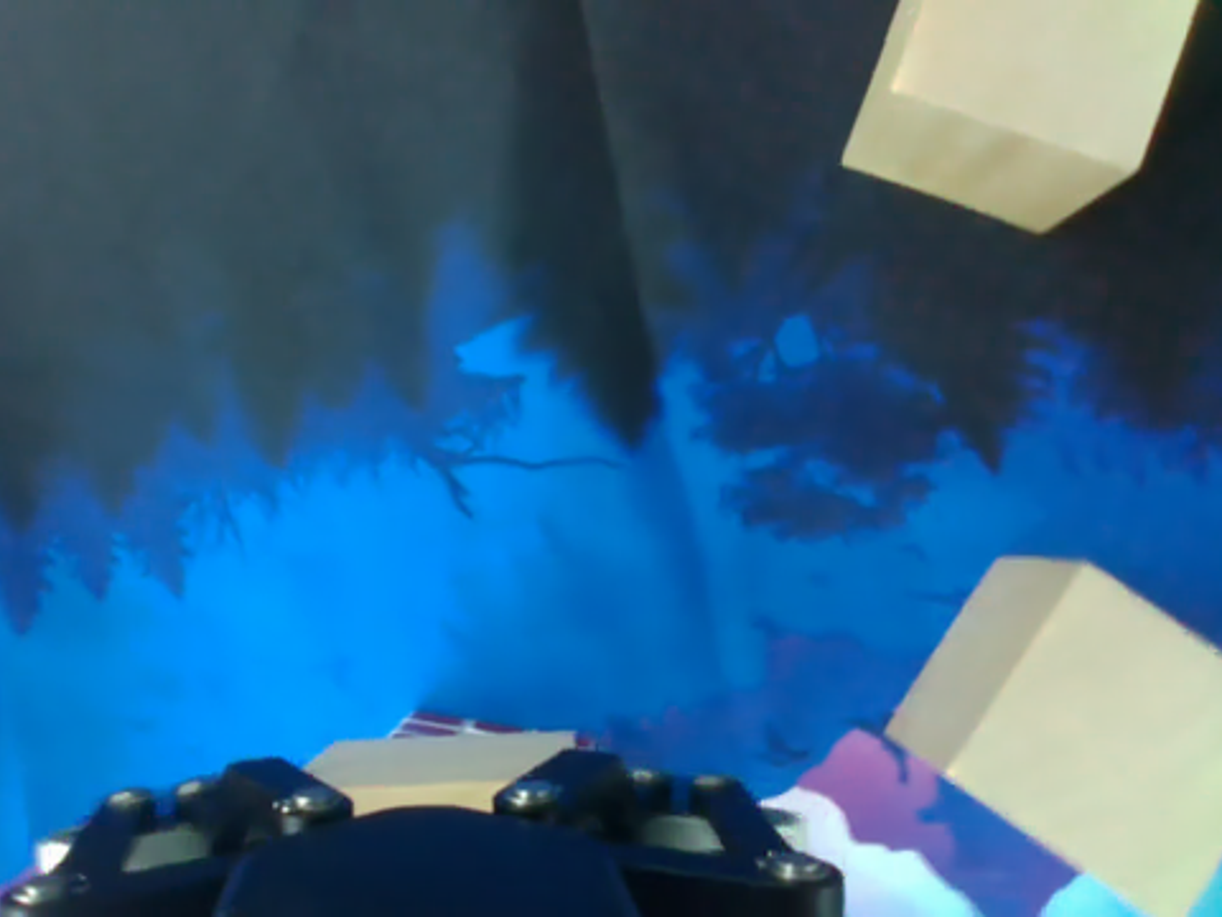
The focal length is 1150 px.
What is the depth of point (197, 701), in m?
0.351
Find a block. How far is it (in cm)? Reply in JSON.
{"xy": [1073, 711], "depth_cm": 26.1}
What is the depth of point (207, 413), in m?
0.356
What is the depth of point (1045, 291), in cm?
32.4
